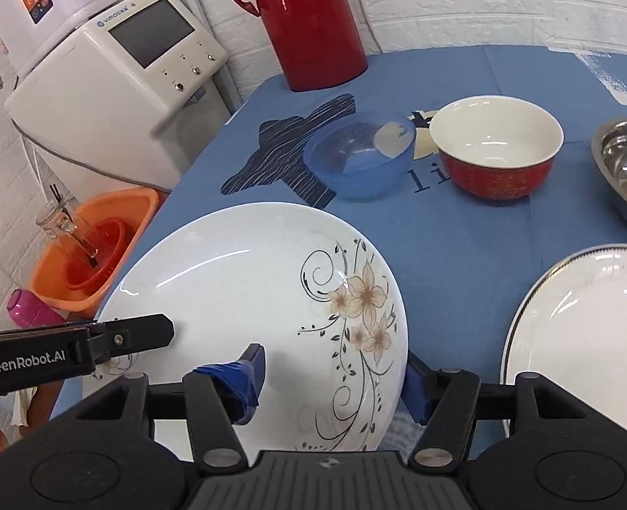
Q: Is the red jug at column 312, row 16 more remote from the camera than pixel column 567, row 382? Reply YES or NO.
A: YES
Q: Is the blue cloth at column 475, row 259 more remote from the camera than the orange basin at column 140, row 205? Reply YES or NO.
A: NO
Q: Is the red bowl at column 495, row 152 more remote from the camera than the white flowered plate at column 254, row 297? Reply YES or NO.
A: YES
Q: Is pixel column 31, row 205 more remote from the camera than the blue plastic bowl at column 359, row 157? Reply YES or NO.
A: YES
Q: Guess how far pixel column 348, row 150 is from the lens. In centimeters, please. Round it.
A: 36 centimeters
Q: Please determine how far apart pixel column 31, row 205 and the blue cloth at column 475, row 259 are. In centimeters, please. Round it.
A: 98 centimeters
